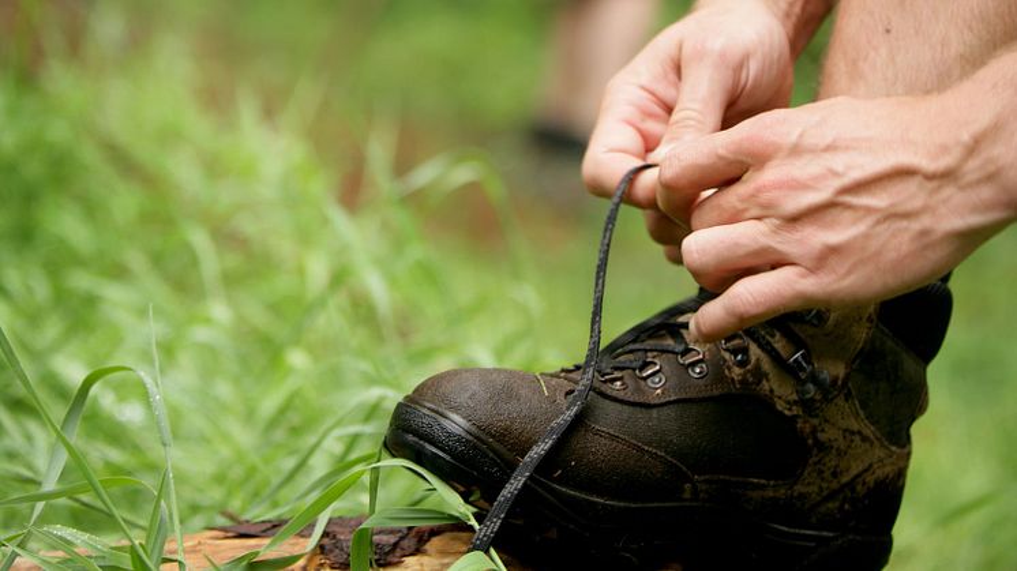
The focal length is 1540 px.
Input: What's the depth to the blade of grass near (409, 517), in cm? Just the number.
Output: 82.0
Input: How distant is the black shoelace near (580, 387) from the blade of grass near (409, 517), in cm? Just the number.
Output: 12.1
